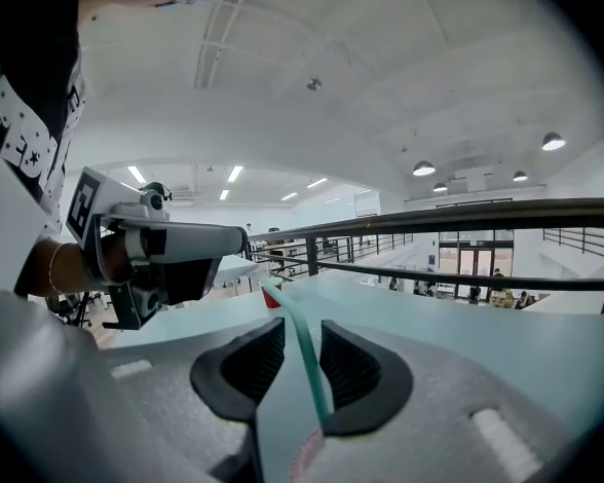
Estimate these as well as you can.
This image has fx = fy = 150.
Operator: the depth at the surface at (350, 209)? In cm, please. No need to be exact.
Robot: 594 centimetres.
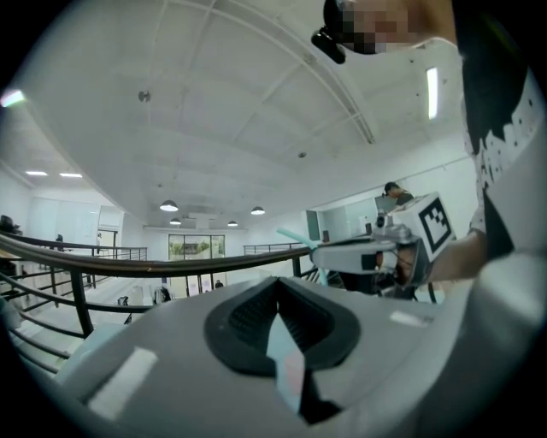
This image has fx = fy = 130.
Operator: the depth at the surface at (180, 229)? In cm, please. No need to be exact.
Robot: 586 centimetres.
